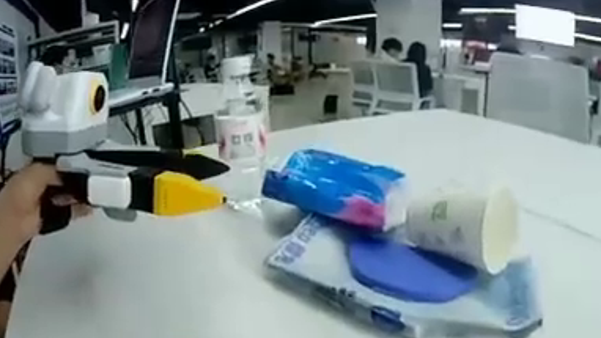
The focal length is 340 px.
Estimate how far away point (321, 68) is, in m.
5.571
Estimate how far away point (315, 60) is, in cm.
569.6
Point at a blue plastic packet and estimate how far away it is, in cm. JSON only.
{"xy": [364, 195], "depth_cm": 29.2}
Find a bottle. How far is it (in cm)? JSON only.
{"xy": [241, 132], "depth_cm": 35.5}
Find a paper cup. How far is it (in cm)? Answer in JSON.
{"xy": [469, 227], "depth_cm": 23.1}
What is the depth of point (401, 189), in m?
0.302
